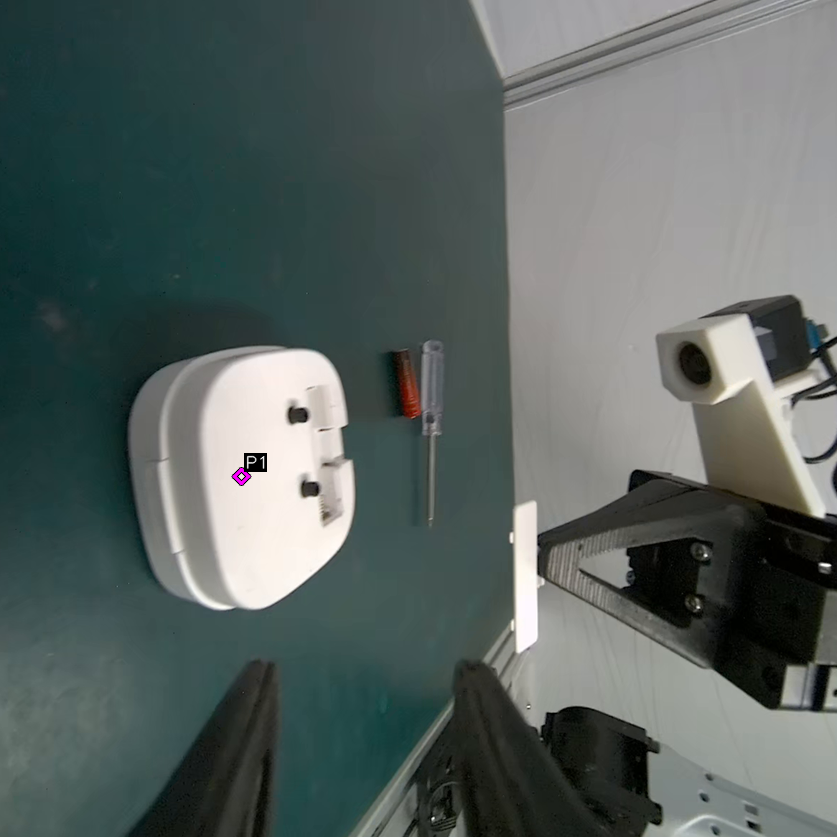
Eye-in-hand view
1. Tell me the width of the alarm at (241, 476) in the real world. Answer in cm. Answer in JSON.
{"value_cm": 9.2}
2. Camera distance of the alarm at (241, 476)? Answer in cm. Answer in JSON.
{"value_cm": 16.4}
